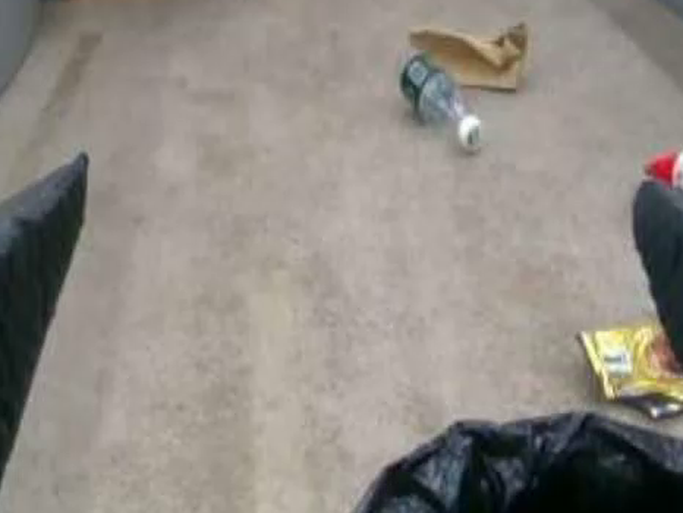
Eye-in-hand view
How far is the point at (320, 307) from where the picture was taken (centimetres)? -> It's about 75 cm away.
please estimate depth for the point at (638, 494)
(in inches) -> 9 in from the camera.
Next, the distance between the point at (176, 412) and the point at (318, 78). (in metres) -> roughly 0.61 m
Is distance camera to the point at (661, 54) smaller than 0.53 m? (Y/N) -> N
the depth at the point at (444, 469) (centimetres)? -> Maybe 22 cm.
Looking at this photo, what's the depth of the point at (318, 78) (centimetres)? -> Approximately 115 cm.
